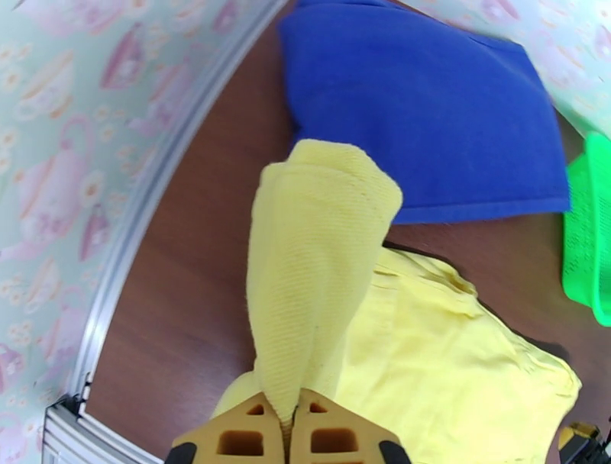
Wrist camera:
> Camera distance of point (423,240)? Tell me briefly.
About 12.8 inches from the camera.
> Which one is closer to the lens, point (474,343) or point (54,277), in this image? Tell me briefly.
It looks like point (54,277) is nearer.
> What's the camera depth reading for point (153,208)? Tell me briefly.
I'd estimate 12.6 inches.
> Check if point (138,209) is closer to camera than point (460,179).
No.
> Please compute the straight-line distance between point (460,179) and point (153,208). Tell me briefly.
They're about 12.5 inches apart.
